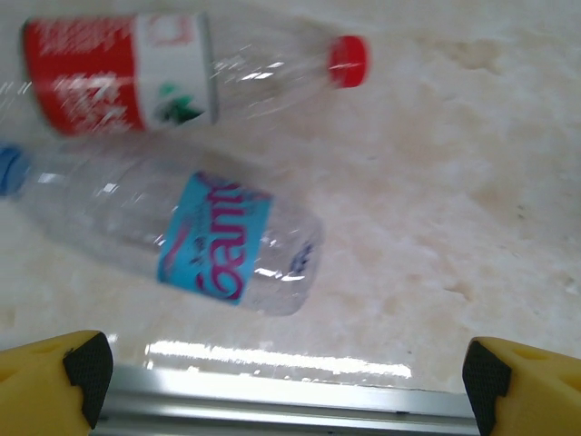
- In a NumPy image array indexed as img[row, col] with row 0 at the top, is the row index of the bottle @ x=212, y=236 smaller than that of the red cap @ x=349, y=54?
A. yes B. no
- B. no
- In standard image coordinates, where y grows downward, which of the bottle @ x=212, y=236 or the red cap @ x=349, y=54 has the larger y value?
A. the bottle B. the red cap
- A. the bottle
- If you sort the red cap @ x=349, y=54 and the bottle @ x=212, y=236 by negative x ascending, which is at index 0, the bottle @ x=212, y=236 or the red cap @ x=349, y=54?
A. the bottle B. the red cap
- B. the red cap
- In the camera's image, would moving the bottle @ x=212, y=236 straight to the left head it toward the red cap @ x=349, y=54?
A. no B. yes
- A. no
